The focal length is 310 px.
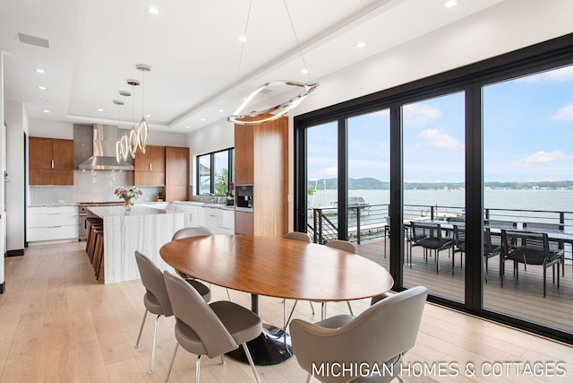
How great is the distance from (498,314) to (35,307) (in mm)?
4492

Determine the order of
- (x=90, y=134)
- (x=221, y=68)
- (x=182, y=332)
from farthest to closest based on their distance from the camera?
(x=90, y=134) > (x=221, y=68) > (x=182, y=332)

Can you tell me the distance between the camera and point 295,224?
5.07 m

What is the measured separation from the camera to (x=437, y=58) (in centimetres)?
315

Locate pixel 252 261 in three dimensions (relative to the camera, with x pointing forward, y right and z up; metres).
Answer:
(2.17, -0.23, -0.48)

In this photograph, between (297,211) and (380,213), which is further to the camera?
(297,211)

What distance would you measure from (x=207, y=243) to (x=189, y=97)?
3.83 metres

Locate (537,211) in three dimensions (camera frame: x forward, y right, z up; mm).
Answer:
(2736, 2186, -171)

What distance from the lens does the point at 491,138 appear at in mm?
2924

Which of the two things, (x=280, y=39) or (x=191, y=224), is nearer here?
(x=280, y=39)

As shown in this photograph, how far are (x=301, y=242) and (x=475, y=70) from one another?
88.6 inches

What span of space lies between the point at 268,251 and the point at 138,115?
6104mm

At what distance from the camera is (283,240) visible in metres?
3.03

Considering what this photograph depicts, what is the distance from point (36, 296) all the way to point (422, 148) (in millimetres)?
4630

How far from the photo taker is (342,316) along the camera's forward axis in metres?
1.91

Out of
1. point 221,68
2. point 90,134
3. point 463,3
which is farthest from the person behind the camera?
point 90,134

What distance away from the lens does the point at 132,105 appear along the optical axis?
6293mm

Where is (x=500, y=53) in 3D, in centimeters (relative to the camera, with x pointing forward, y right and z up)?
(271, 184, 119)

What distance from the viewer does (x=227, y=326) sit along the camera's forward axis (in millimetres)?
1810

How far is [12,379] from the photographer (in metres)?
2.01

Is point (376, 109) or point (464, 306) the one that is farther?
point (376, 109)

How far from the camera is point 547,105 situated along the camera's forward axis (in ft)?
8.74

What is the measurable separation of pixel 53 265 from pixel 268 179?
11.9ft
